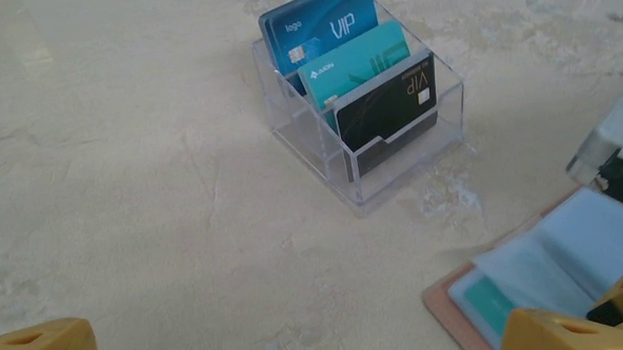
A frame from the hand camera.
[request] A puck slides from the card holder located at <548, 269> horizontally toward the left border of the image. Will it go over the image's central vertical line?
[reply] yes
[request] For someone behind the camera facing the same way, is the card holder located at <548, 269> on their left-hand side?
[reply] no
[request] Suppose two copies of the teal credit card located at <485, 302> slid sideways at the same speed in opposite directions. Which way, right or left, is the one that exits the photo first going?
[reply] right
